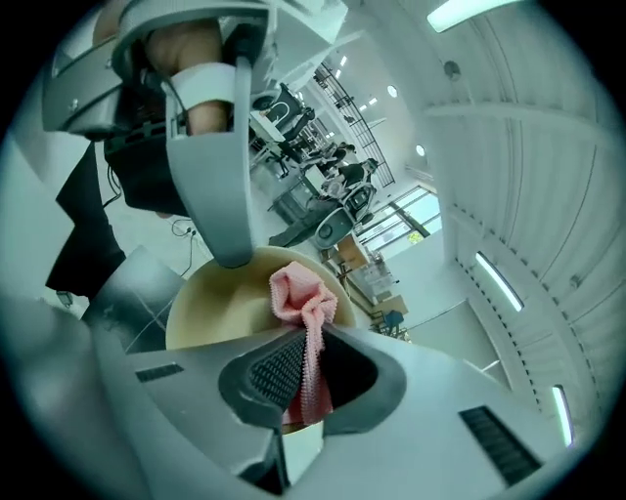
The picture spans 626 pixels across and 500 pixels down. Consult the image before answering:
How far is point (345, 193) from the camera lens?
1.420 meters

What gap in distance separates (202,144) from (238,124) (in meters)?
0.019

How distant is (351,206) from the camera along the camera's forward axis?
4.748 feet

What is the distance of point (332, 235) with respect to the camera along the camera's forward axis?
1518 millimetres

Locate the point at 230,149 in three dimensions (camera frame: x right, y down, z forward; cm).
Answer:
(-4.0, -4.6, 5.4)

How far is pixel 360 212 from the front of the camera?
1.470 m

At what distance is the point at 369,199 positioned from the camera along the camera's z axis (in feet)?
4.719

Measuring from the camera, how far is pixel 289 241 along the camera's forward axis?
160.5cm

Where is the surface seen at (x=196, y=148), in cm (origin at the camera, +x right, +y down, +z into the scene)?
(-5.4, -4.6, 4.7)

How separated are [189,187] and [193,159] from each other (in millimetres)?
13

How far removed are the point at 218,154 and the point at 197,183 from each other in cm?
1.6

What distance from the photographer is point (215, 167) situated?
0.177ft

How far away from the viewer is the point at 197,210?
0.188 ft
